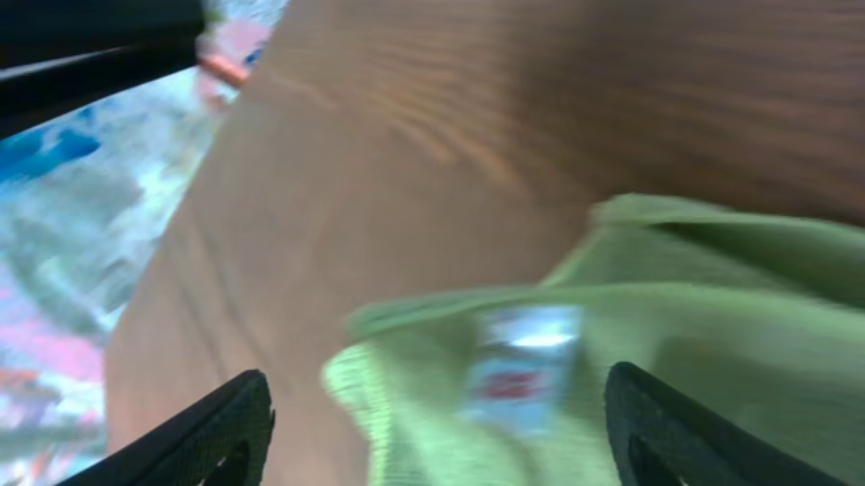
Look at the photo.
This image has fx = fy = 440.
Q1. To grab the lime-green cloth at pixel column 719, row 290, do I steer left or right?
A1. Easy: right.

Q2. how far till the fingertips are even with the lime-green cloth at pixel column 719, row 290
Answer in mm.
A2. About 43 mm along the axis.

